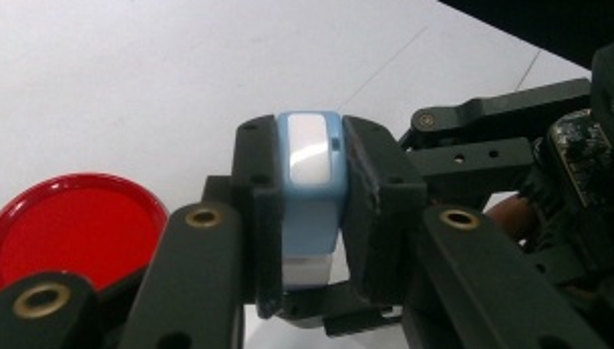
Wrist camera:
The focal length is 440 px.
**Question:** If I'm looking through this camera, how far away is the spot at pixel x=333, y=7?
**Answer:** About 15.4 in

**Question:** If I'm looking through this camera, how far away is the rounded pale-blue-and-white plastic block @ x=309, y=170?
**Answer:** About 4.0 in

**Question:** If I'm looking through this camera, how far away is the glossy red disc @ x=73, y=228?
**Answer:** About 7.1 in

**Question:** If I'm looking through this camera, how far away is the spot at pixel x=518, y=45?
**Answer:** About 16.5 in

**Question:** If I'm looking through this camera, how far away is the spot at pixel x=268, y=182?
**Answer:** About 3.4 in

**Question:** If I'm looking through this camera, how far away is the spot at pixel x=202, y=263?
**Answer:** About 2.6 in

